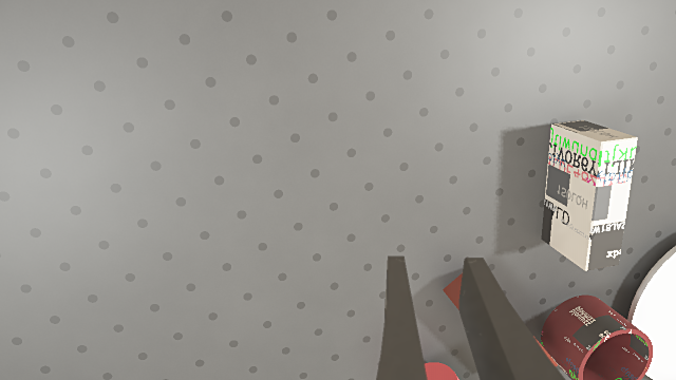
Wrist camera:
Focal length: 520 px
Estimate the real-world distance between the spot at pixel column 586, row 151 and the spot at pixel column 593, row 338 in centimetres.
around 12.4 cm
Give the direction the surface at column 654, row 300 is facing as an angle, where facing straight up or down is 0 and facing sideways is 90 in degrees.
around 0 deg
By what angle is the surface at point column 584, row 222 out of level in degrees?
around 90 deg
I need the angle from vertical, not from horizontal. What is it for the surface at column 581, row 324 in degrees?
around 0 deg
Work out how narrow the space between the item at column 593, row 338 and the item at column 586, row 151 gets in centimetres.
around 5.0 cm
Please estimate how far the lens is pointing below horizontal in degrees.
around 67 deg
